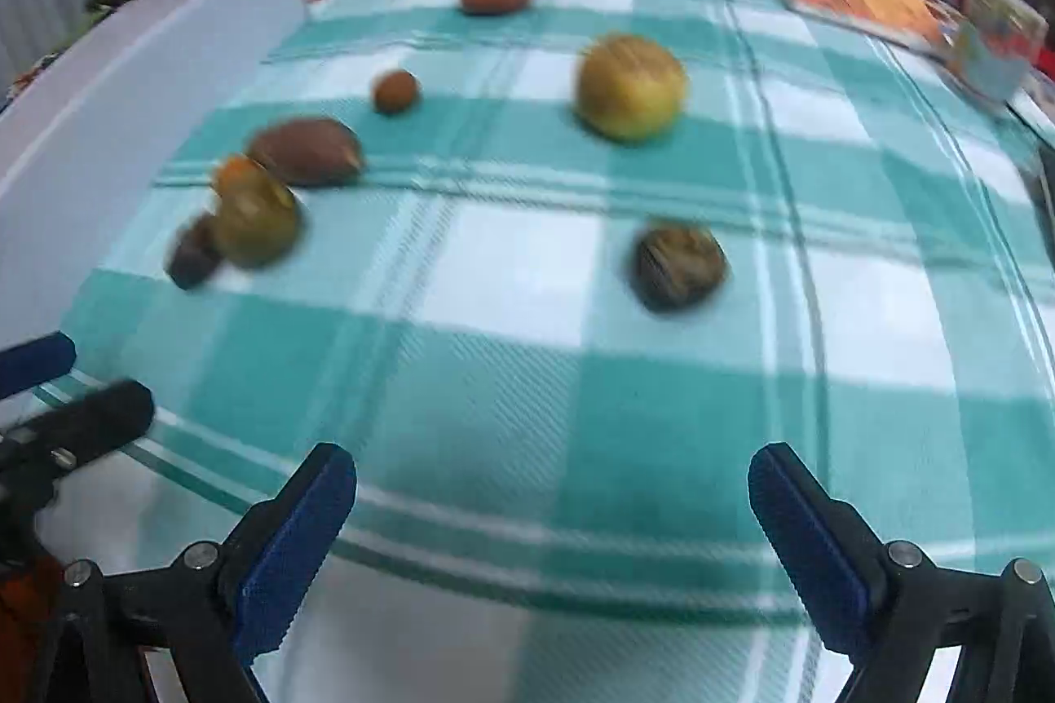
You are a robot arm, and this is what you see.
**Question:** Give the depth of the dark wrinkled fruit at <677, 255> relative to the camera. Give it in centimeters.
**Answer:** About 19.5 cm.

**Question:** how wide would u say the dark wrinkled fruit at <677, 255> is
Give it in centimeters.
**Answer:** About 4.2 cm.

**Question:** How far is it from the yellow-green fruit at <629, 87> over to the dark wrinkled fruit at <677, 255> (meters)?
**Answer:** About 0.104 m.

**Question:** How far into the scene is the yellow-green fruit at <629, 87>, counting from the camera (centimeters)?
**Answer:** About 24.0 cm.

